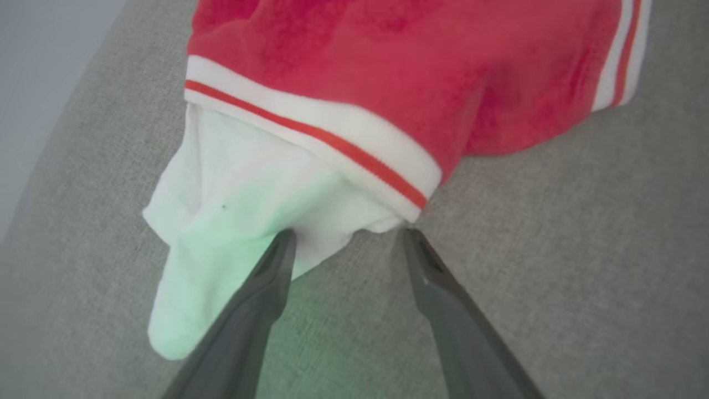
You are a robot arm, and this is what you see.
Is point (350, 262) less than 7 cm away from where the picture was taken? True or false?
Answer:
False.
Judge whether point (83, 301) lies more than 30 cm away from the camera. True or false?
Answer:
False.
Checking: how far is point (554, 51) from my camera right now?
Answer:
9 cm.
What distance separates point (249, 110) from the camera?
Answer:
10 cm.
Could you tell me how far apart point (350, 262) and point (559, 321) really are?
Answer:
8 cm.
